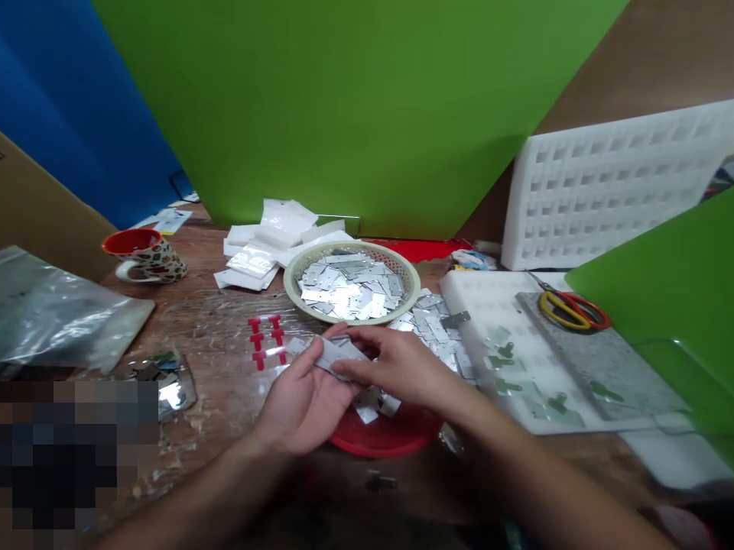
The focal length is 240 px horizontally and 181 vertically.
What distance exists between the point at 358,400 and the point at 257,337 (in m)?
0.205

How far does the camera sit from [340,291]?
431 millimetres

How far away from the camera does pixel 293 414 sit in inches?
8.42

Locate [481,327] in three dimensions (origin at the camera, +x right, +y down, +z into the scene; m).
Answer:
(0.190, 0.117, 0.414)

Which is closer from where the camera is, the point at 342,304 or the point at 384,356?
the point at 384,356

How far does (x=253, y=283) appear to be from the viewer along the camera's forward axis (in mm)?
456

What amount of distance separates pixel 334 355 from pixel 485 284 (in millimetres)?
359

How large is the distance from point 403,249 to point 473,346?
338 mm

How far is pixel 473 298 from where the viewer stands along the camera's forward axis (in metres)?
0.459

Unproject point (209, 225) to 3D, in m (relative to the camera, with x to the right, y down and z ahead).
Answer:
(-0.399, -0.168, 0.588)

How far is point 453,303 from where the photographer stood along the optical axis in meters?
0.483

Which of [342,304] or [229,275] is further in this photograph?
[229,275]

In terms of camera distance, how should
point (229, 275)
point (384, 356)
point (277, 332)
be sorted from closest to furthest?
point (384, 356) → point (277, 332) → point (229, 275)

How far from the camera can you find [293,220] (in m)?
0.504

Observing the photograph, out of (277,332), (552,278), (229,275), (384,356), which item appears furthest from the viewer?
(552,278)

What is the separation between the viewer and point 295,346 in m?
0.270

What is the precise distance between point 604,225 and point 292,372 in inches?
25.02

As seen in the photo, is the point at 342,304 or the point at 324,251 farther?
the point at 324,251

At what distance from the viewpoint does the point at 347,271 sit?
0.458m

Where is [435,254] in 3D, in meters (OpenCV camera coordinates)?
(0.177, -0.072, 0.640)

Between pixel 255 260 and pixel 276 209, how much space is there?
0.507ft

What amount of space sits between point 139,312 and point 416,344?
450 millimetres

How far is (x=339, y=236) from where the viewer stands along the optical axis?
1.809ft
